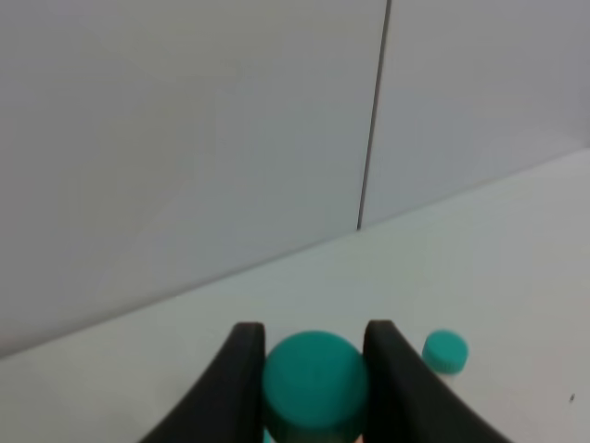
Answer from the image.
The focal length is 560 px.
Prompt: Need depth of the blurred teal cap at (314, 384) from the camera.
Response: 0.104 metres

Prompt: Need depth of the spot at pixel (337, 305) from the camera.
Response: 0.476 metres

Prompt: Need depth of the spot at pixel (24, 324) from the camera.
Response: 0.410 metres

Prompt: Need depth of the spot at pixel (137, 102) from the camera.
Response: 0.364 metres

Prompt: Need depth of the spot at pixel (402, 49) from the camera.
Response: 0.457 metres

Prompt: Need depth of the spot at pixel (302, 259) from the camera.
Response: 0.524 metres

